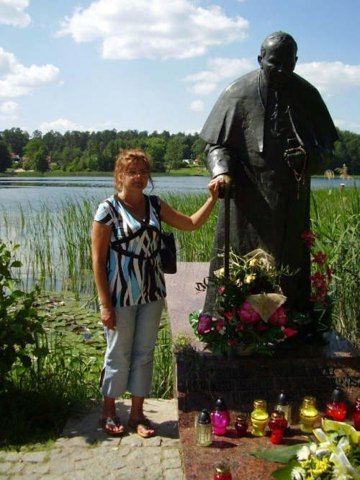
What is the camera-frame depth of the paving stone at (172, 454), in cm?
314.8
